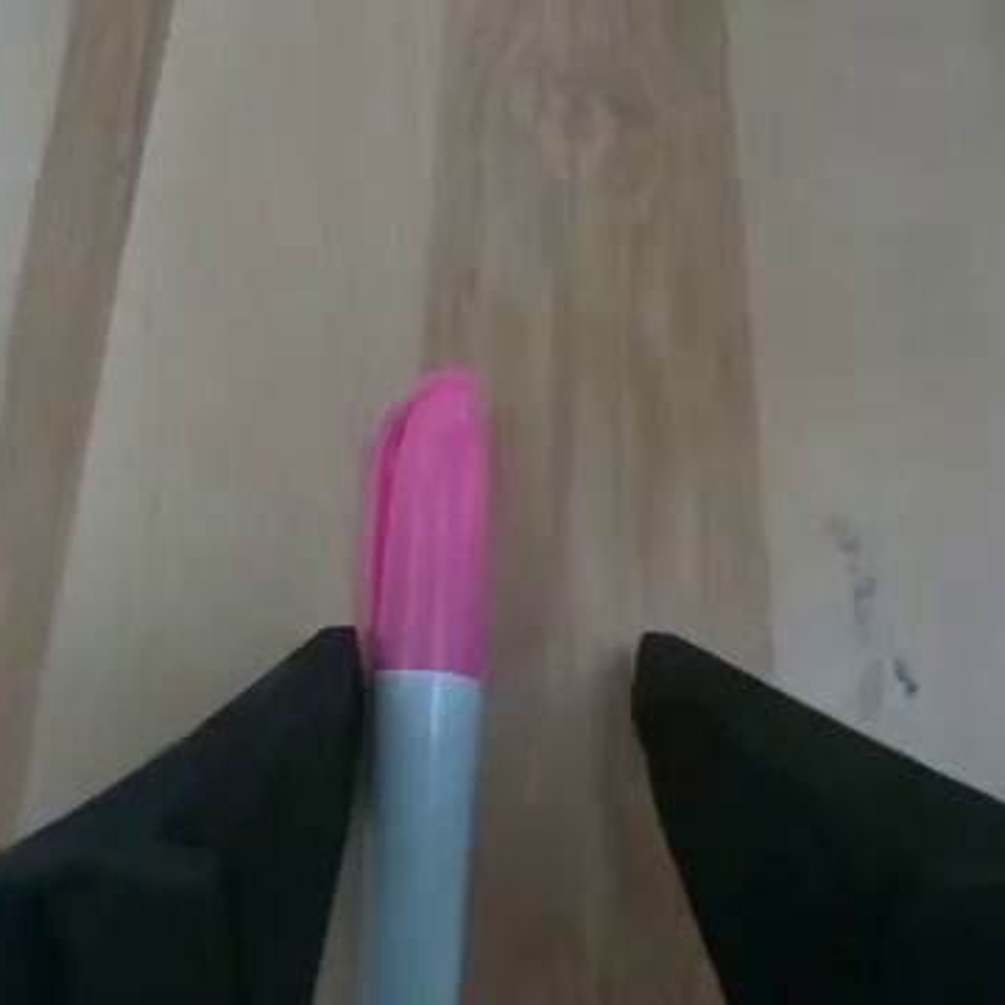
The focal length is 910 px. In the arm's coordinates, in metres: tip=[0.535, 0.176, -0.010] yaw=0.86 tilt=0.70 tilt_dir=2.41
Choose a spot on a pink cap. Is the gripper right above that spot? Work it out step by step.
Pink cap: at (428, 545)
Spot straight below the gripper: (496, 659)
Offset right in the picture: about -0.008 m
Offset up in the picture: about 0.011 m
Picture right, in the arm's axes = (cos(yaw), sin(yaw)) = (cos(0.86), sin(0.86)) = (0.652, 0.758)
Picture up, in the arm's axes = (-sin(yaw), cos(yaw)) = (-0.758, 0.652)
Move = offset right * picture right + offset up * picture up = -0.008 * (0.652, 0.758) + 0.011 * (-0.758, 0.652) = (-0.014, 0.001) m
New position = tip + move = (0.535, 0.176) + (-0.014, 0.001) = (0.521, 0.177) m
Distance to move = sqrt((-0.014)^2 + 0.001^2) = 0.014 m
Lined up (within 0.02 m)? 0.014 < 0.02, so yes
